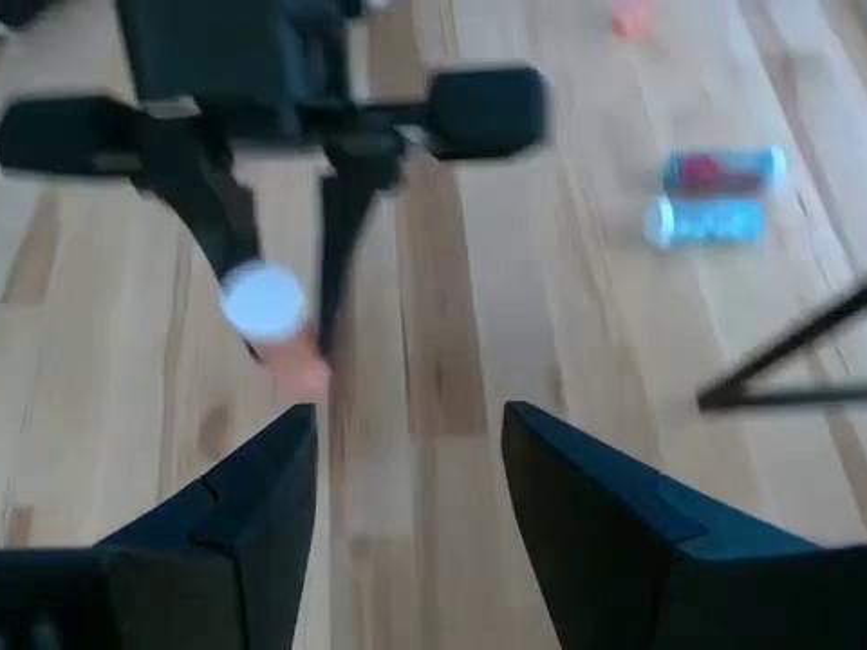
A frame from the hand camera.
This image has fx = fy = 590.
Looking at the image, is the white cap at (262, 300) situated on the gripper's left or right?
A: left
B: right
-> A
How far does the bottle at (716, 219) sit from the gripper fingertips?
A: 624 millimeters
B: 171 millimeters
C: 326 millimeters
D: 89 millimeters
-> C
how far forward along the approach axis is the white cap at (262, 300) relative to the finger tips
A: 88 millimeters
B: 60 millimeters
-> A
